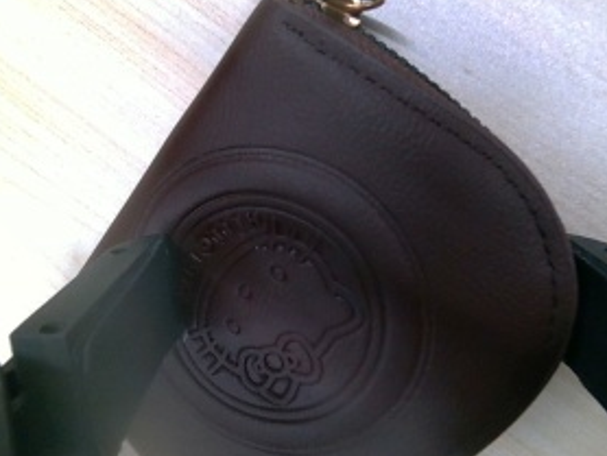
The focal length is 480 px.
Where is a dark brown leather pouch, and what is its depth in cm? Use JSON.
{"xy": [356, 217], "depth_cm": 8.4}
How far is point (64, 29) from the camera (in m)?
0.125
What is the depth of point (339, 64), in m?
0.079
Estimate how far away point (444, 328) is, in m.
0.085
